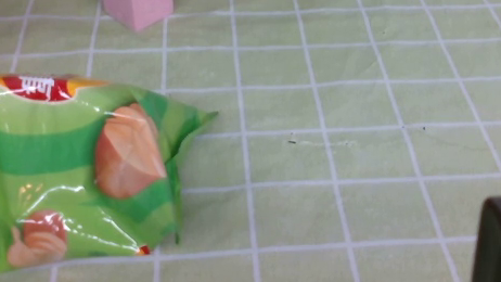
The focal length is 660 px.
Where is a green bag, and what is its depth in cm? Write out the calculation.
Location: (40, 175)
Opposite edges: (67, 78), (67, 257)
Span in pixels = 257 - 78 = 179 px
Physical span ≈ 8.8 cm
Depth = focal length · physical span / span in pixels = 660 · 8.8 / 179 = 32.4 cm
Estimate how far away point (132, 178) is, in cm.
29.4
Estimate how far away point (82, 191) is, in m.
0.305
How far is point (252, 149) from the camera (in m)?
0.389
